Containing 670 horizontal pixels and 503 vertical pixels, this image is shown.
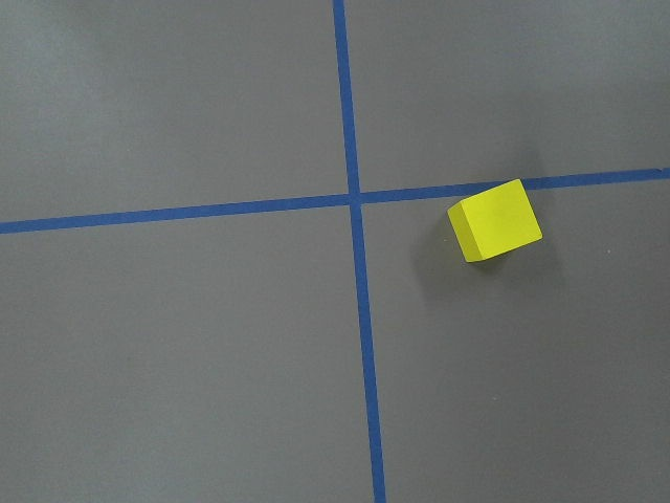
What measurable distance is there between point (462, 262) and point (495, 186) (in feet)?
0.244

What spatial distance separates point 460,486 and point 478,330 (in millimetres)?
135

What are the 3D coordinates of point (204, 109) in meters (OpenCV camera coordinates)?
(-0.118, -0.130, 0.440)

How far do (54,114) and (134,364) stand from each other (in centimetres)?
23.8

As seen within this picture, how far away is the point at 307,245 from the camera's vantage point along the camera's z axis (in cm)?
43.1

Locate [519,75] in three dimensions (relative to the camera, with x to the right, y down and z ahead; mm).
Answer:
(166, -160, 436)

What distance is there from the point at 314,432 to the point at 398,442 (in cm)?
7.3

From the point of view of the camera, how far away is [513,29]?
1.440 feet

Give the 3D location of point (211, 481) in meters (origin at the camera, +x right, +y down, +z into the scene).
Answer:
(-0.107, 0.198, 0.421)

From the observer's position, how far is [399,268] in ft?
1.407

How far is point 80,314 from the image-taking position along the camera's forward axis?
43.1 centimetres

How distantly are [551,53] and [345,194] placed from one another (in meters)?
0.224

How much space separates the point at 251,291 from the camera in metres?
0.430

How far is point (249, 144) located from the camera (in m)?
0.437

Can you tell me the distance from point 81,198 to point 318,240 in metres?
0.217

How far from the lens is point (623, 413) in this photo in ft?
1.374

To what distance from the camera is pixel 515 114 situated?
434 mm

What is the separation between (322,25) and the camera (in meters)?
0.442
